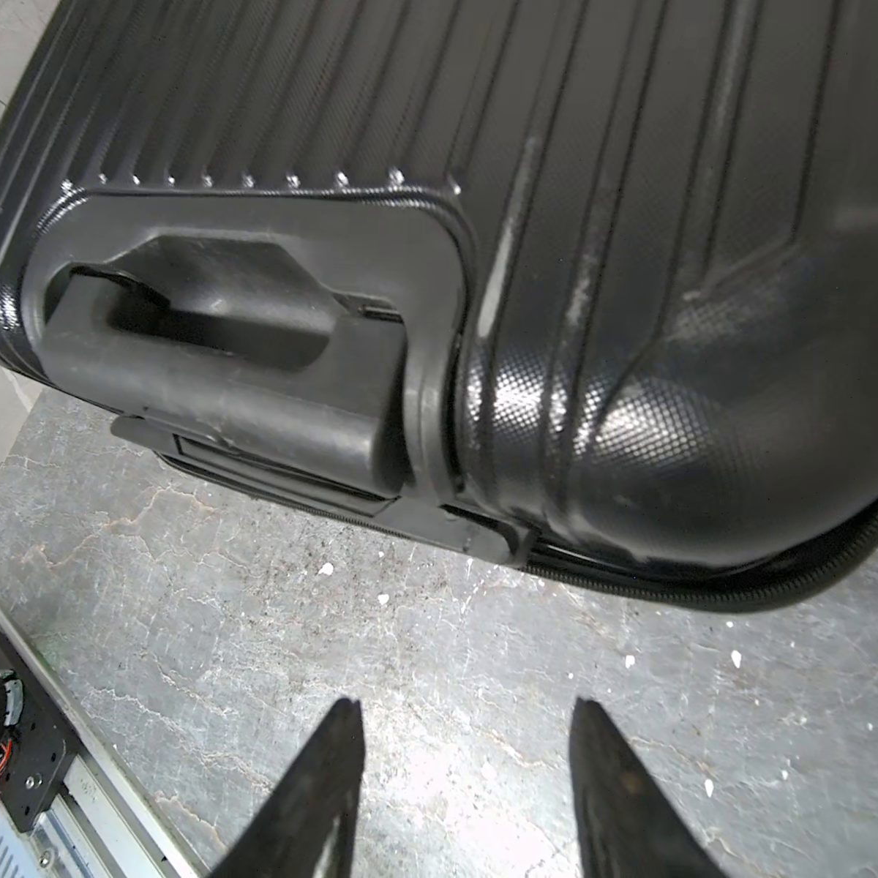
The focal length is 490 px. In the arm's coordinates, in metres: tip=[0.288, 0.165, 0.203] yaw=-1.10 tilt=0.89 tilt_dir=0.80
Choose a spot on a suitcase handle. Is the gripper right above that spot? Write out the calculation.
Suitcase handle: at (284, 394)
Going straight down, the gripper lands at: (613, 670)
Offset right in the image ≈ -0.059 m
Offset up in the image ≈ 0.074 m
Image right, in the arm's axes = (cos(yaw), sin(yaw)) = (cos(-1.10), sin(-1.10)) = (0.454, -0.891)
Image up, in the arm's axes = (-sin(yaw), cos(yaw)) = (0.891, 0.454)
Move = offset right × image right + offset up × image up = -0.059 × (0.454, -0.891) + 0.074 × (0.891, 0.454) = (0.039, 0.086) m
New position = tip + move = (0.288, 0.165) + (0.039, 0.086) = (0.327, 0.251) m
Distance to move = √(0.039² + 0.086²) = 0.094 m
Lined up (within 0.02 m)? 0.094 ≥ 0.02, so no
